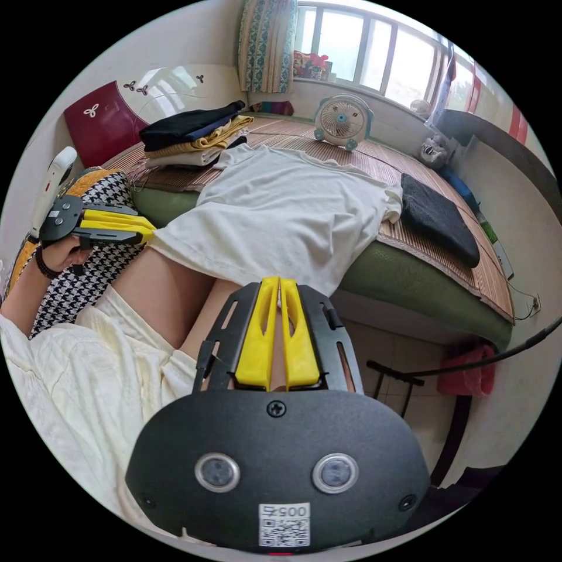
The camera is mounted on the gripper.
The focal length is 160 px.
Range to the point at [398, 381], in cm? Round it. 65 centimetres.
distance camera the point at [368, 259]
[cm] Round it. 37 centimetres.
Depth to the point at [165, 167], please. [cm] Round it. 49 centimetres.
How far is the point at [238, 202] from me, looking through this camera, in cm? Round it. 38 centimetres.
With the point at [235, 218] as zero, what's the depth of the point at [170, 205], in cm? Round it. 14 centimetres.
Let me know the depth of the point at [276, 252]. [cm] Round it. 28 centimetres.
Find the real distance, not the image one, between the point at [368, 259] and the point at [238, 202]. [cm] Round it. 36 centimetres.
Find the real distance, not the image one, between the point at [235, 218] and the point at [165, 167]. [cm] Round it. 60 centimetres.
